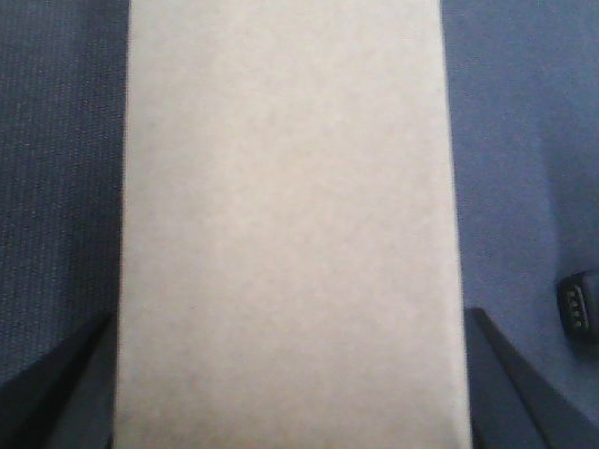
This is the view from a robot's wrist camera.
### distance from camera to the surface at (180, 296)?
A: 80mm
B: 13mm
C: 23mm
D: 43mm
A

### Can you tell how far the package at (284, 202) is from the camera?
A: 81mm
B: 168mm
A

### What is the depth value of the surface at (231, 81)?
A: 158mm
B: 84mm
B

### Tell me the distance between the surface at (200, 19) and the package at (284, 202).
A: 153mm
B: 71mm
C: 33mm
C

